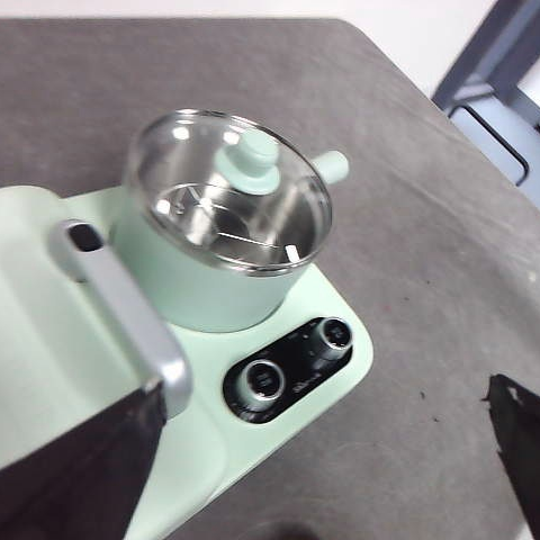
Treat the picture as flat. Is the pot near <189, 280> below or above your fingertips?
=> above
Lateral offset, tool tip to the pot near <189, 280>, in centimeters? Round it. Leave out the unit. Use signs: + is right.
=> -10
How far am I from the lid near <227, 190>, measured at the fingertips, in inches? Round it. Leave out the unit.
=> 11
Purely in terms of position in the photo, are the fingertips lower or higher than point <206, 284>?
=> lower
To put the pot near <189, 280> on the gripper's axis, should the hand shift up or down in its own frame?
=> down
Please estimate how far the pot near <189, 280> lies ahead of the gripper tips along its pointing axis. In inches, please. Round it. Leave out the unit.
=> 9
